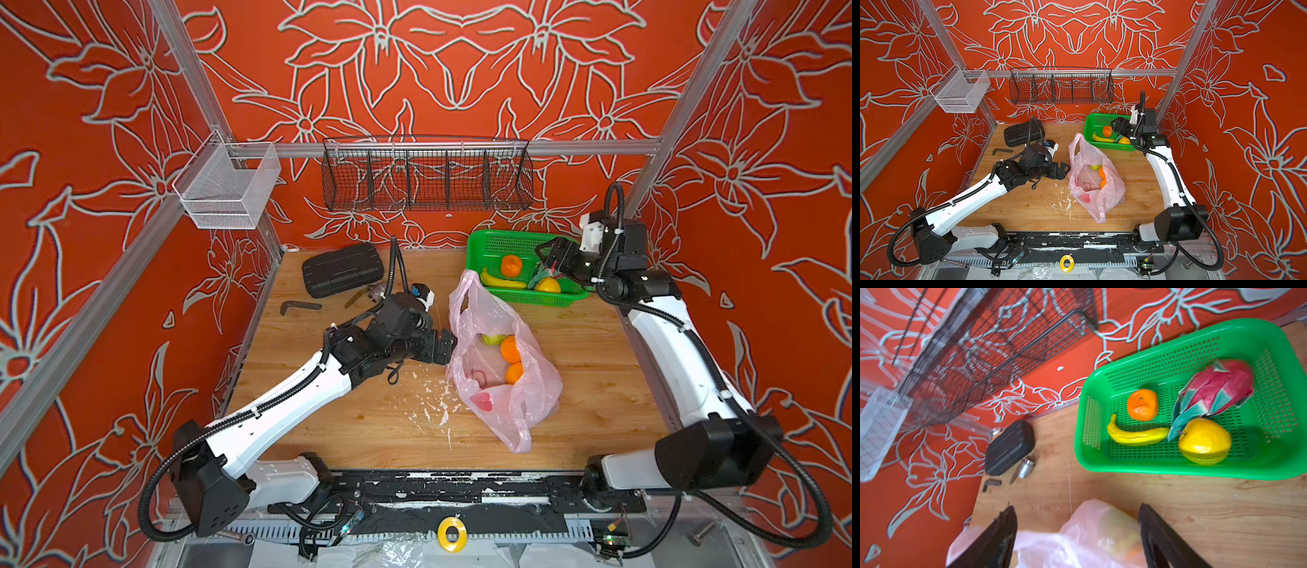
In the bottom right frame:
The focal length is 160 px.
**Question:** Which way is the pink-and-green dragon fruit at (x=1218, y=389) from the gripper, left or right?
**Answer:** right

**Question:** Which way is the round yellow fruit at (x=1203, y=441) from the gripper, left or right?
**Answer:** right

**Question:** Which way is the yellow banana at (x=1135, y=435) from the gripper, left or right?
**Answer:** right

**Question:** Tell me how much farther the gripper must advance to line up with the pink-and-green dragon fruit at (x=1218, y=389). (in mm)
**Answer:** 210 mm

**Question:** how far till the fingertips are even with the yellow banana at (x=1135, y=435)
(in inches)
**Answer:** 10.5 in

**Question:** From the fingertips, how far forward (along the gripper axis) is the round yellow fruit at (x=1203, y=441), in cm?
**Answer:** 16.6 cm

